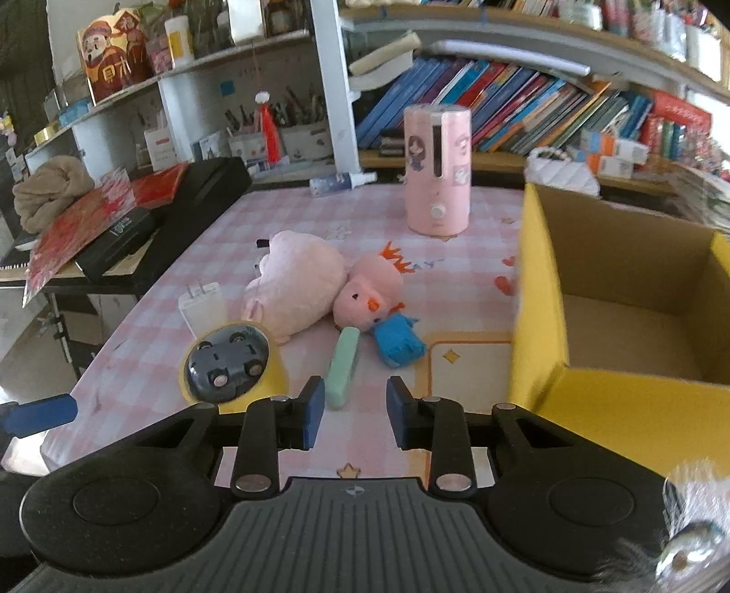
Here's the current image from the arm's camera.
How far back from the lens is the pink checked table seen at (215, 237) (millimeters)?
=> 512 mm.
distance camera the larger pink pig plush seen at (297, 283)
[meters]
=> 0.290 m.
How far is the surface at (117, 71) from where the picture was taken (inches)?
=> 21.0 in.
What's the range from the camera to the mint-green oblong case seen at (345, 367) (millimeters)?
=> 257 mm.
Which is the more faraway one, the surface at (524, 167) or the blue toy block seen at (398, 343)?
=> The surface at (524, 167).
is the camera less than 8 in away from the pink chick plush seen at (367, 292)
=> No.
